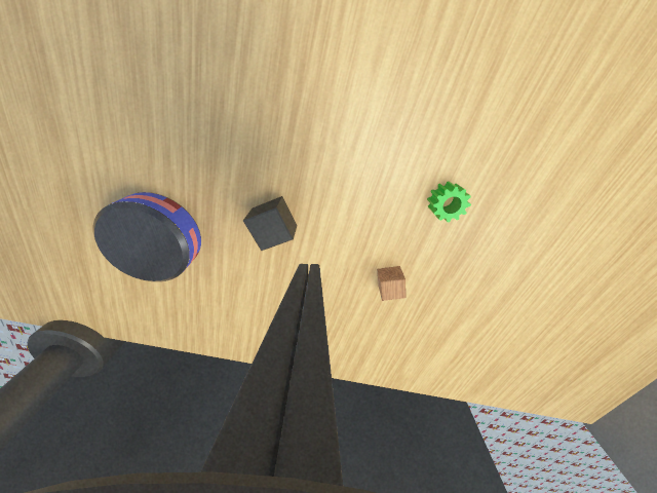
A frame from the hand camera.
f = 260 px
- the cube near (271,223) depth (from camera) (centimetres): 22.8
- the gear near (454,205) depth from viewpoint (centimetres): 24.5
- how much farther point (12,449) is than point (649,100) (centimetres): 22.2
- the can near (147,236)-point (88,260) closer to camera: can near (147,236)
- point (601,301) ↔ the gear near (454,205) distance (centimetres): 24.0
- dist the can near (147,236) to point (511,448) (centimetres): 275.0
